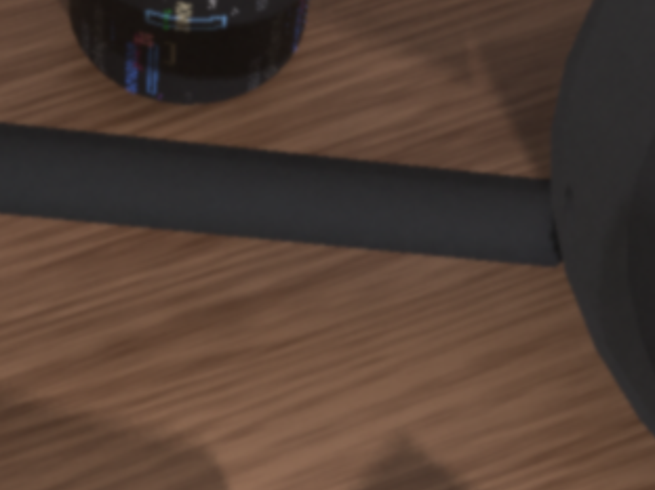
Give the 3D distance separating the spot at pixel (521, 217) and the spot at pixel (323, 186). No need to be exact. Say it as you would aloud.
fifty-one millimetres
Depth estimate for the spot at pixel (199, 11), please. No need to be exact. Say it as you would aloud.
six hundred forty-six millimetres
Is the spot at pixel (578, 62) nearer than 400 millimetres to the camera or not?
no
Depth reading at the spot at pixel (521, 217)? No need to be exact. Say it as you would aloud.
six hundred thirty millimetres
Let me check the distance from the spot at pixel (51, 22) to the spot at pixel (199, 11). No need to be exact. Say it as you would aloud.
seventy millimetres
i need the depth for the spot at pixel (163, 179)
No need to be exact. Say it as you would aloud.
six hundred seven millimetres
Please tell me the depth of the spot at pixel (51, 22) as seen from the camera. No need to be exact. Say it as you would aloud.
seven hundred millimetres
